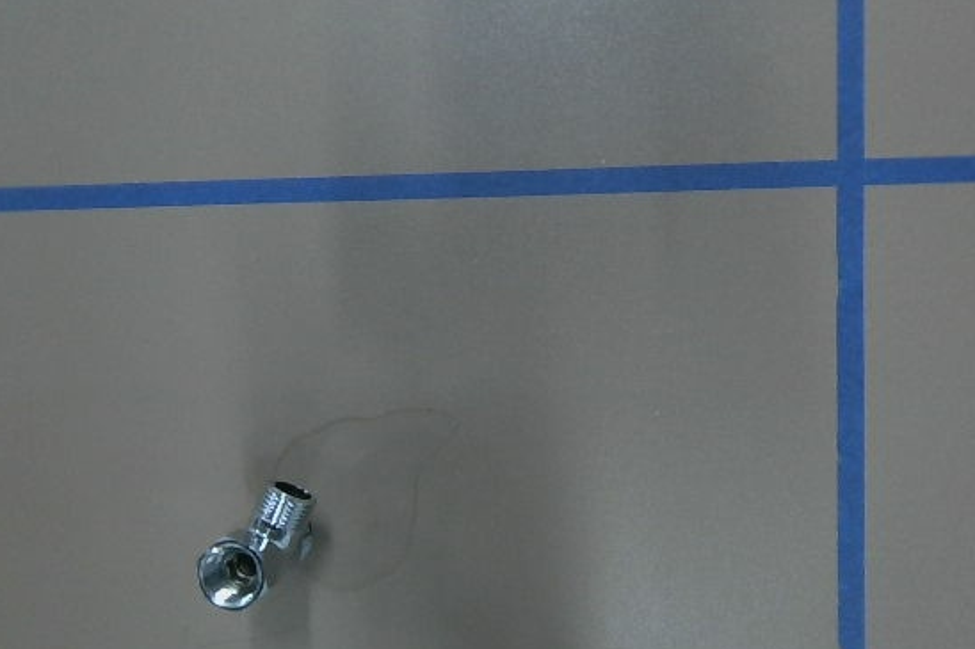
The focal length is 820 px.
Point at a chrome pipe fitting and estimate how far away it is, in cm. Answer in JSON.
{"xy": [235, 566], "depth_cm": 29.7}
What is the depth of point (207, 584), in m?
0.28
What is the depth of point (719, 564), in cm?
32.3
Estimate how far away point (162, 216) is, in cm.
34.4
